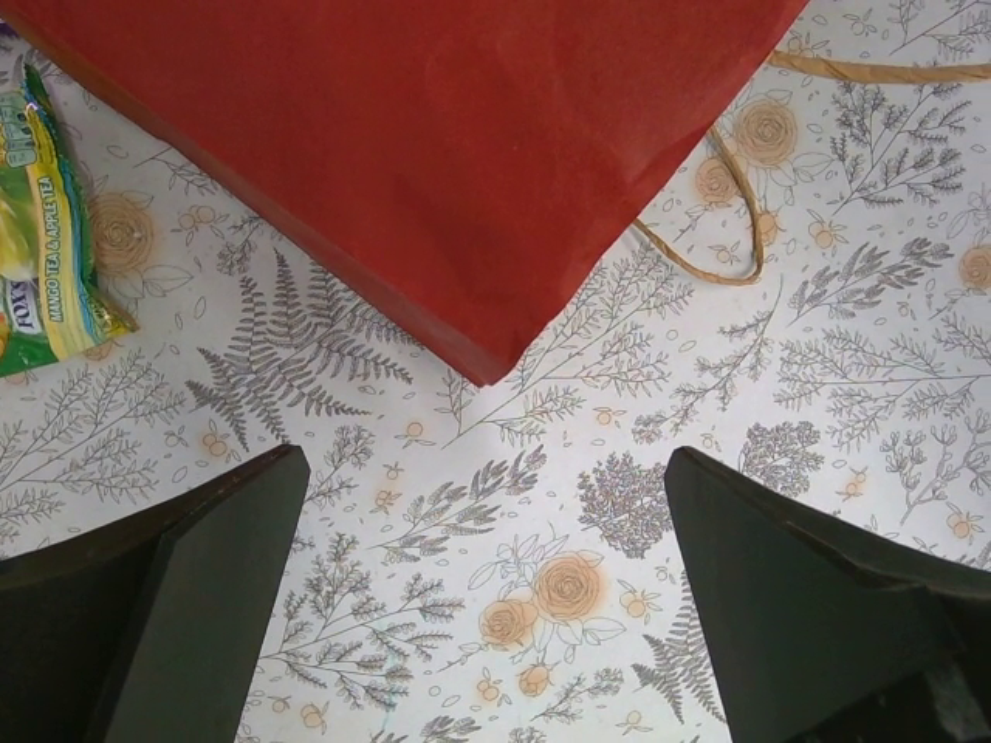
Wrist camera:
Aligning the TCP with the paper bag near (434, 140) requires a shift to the left.
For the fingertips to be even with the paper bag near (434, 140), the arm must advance 3.6 in.
